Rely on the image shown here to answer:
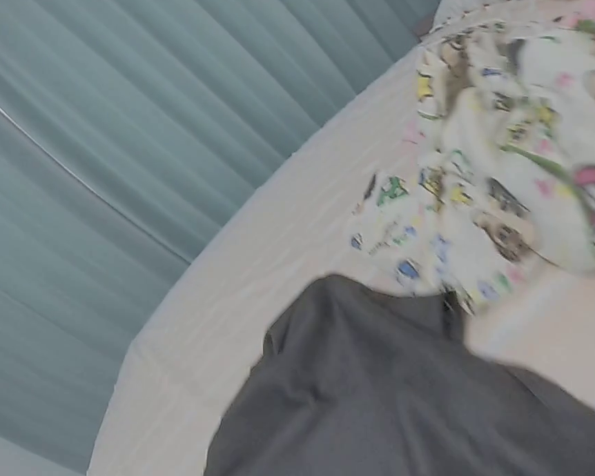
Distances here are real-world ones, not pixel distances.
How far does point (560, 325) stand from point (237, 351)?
370mm

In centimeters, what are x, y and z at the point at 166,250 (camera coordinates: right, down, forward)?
(-55.4, 3.5, 158.1)

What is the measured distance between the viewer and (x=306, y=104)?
1481 mm

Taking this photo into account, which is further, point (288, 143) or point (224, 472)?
point (288, 143)

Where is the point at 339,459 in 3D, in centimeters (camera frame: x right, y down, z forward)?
(1.8, 12.9, 18.7)

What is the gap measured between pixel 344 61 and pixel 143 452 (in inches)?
57.12

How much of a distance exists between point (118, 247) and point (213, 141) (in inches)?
23.04

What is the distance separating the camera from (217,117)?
4.796 feet

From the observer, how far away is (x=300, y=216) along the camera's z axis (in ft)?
1.99

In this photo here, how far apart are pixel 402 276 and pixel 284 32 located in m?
1.42

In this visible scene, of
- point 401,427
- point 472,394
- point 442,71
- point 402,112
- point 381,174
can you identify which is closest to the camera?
point 472,394

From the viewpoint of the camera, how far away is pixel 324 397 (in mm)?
232

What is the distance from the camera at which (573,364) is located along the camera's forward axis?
12.3cm

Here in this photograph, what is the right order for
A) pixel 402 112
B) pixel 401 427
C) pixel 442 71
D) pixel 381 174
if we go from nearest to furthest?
pixel 401 427 → pixel 442 71 → pixel 381 174 → pixel 402 112

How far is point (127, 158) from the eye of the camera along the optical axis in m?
1.47

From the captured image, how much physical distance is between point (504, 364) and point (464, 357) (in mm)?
22

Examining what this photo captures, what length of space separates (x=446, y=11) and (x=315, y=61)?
0.57 meters

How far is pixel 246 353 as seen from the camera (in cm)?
41.1

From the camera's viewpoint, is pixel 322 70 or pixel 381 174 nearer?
pixel 381 174

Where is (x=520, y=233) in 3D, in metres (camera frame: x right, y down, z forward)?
(0.124, -0.008, 0.179)

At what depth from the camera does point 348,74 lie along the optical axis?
57.62 inches

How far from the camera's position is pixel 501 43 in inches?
9.10

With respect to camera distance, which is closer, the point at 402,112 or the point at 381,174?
the point at 381,174
